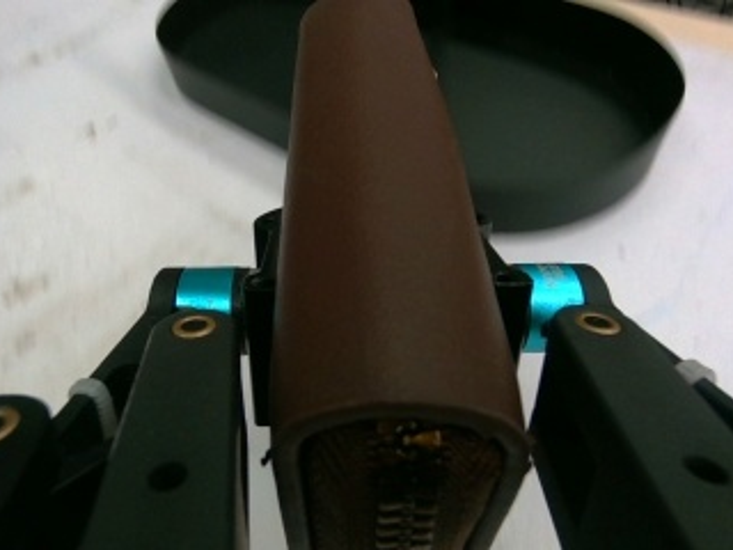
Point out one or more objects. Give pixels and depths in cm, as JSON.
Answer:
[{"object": "brown case", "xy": [381, 230], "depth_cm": 7.7}, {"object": "white mat", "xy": [14, 193], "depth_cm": 25.3}]

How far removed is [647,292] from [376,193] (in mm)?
149

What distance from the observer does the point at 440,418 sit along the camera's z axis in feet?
0.20

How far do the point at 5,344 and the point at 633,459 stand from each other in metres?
0.23

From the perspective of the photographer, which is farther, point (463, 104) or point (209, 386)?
point (463, 104)

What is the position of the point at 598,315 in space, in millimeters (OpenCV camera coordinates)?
(36, 6, 81)

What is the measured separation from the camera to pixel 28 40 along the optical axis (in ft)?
1.21

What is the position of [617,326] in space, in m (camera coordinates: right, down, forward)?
(0.038, 0.008, 0.078)

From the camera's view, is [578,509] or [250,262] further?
[250,262]

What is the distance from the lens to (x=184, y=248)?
219mm

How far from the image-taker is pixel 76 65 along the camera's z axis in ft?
1.10

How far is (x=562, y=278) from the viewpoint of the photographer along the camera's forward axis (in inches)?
3.73

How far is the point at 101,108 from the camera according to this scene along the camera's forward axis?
0.30m

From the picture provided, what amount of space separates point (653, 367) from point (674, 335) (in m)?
0.13

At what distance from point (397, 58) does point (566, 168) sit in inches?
5.41

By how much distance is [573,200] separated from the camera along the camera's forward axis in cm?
19.9

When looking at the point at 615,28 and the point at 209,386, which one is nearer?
the point at 209,386

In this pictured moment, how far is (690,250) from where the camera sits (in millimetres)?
202
